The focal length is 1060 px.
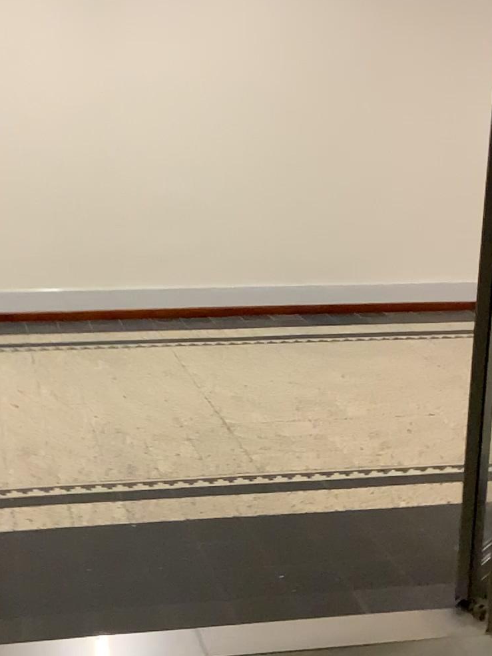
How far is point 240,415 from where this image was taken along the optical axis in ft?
15.8

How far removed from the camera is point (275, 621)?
308 cm

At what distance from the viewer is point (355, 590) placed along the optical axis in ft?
10.8

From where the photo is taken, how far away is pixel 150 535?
11.8 feet

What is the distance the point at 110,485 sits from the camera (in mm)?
3986
